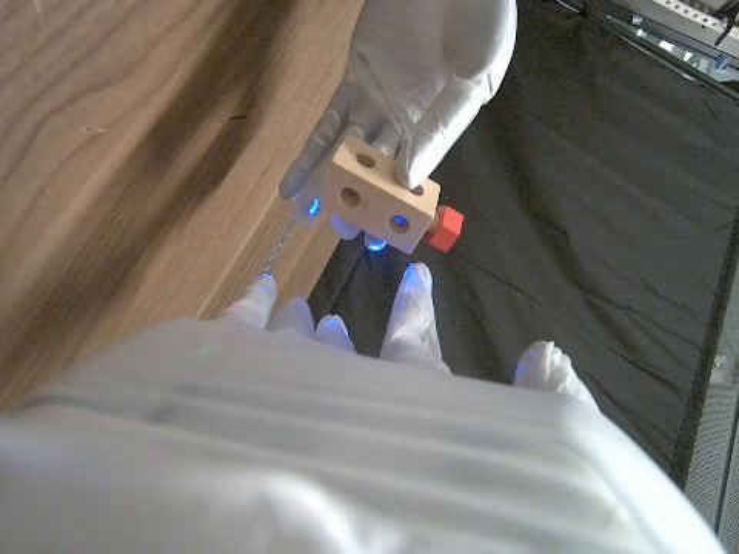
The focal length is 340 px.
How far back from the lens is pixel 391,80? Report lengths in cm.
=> Approx. 24.3 cm.
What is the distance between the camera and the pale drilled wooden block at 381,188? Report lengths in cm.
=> Approx. 20.1 cm.
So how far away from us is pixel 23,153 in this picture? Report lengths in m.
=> Approx. 0.163 m.
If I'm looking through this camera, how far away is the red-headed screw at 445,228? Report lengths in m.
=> Approx. 0.218 m.
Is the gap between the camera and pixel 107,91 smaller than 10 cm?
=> No.
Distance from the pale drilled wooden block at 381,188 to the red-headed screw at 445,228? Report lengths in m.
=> Approx. 0.049 m.
